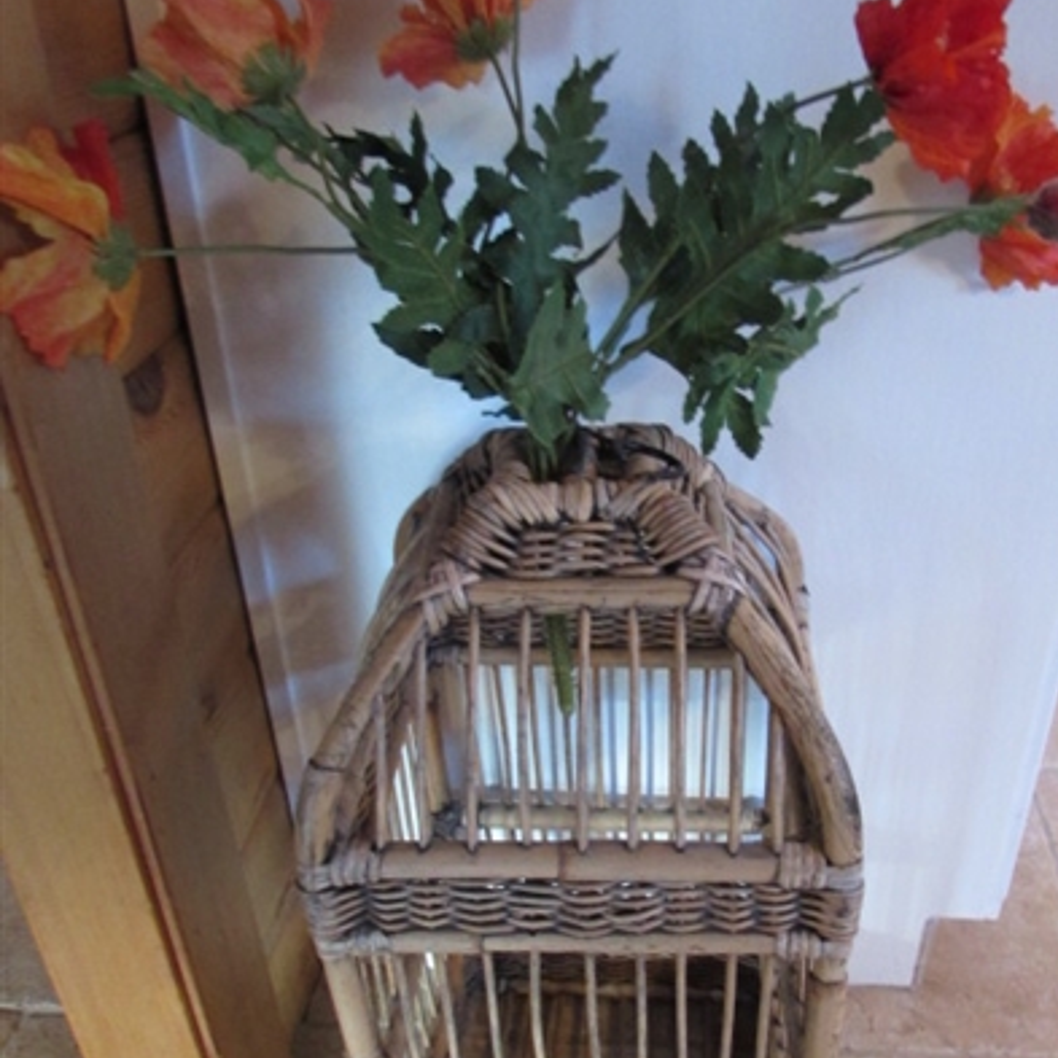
Euclidean distance the red-orange poppy flower near (940, 60) to the green leaf near (744, 251): 4.5 in.
the green leaf near (744, 251) measured length: 6.5 in.
the green leaf near (744, 251) grasp width: 4.2 in.
